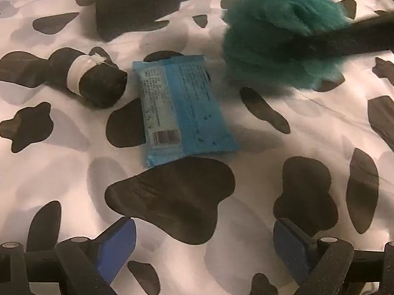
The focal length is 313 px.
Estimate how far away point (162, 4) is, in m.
0.378
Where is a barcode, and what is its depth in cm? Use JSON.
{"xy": [167, 138], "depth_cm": 27.2}
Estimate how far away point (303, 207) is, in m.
0.262
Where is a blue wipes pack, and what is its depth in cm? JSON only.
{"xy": [183, 108], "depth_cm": 28.9}
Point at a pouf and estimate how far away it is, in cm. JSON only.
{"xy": [281, 28], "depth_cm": 23.3}
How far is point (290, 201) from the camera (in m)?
0.263
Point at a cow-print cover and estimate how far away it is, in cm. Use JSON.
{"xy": [292, 133], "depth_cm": 30.3}
